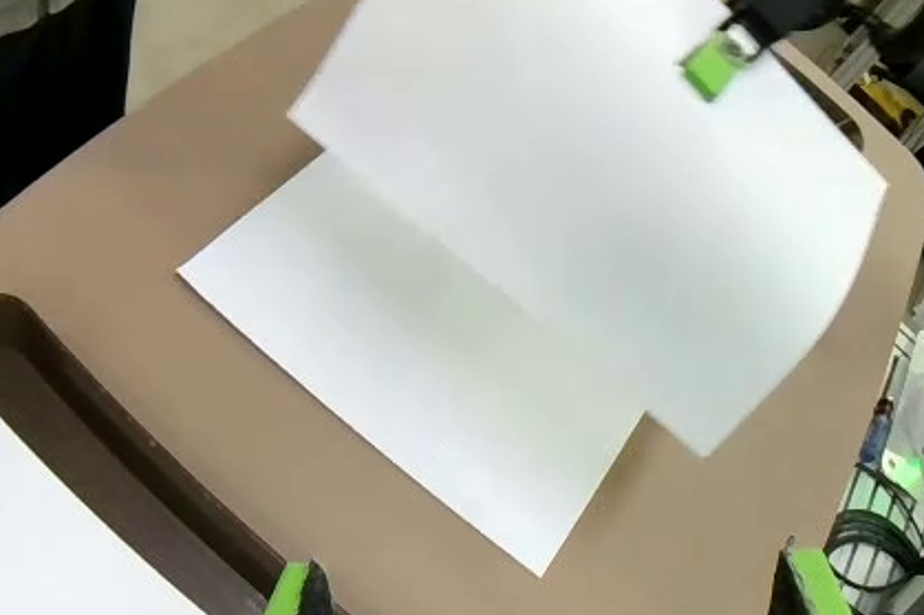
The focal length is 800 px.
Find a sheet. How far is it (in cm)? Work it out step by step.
Location: (481, 400)
Endpoints: (248, 214), (594, 491)
Span in pixels = √((594 − 248)² + (491 − 214)²) = 443 px
Real span ≈ 29.4 cm
Distance = focal length × real span ÷ span in pixels = 800 × 29.4 ÷ 443 = 53.1 cm
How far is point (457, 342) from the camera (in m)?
0.528
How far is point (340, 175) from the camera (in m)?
0.549
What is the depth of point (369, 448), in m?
0.471
